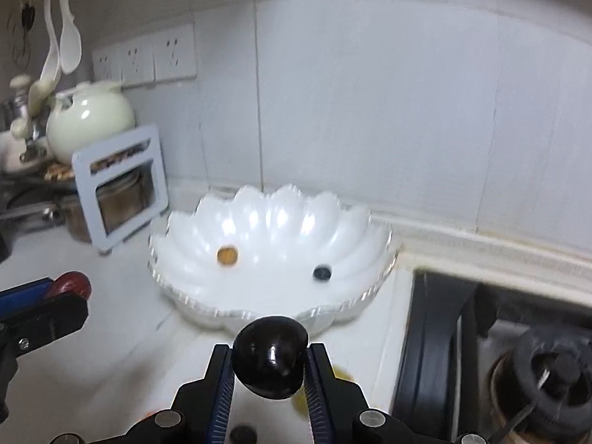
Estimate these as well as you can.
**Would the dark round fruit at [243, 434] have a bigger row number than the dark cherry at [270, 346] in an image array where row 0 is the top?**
yes

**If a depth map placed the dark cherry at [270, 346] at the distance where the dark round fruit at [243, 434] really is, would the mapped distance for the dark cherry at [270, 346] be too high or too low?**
too high

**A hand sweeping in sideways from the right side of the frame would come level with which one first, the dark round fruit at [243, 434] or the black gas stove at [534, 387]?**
the black gas stove

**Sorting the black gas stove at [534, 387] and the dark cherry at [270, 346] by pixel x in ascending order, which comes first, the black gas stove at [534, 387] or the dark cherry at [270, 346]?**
the dark cherry

